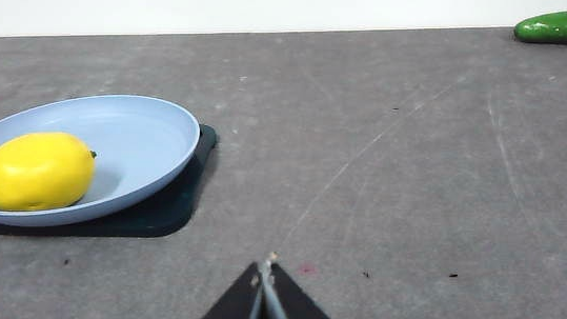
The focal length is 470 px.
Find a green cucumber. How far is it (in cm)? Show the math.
Location: (555, 26)
Endpoints: (552, 13), (552, 43)
Apparent size = 43 - 13 = 30 px
Physical size: about 3.9 cm
Depth = focal length * physical size / apparent size = 470 * 3.9 / 30 = 61.1 cm
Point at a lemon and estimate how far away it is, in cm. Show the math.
Location: (33, 172)
Endpoints: (33, 133), (33, 211)
Apparent size = 211 - 133 = 78 px
Physical size: about 5.6 cm
Depth = focal length * physical size / apparent size = 470 * 5.6 / 78 = 33.7 cm
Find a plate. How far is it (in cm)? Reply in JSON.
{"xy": [141, 142], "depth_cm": 42.3}
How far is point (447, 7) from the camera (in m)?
0.70
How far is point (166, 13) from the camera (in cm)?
73.2
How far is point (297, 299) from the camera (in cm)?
10.5
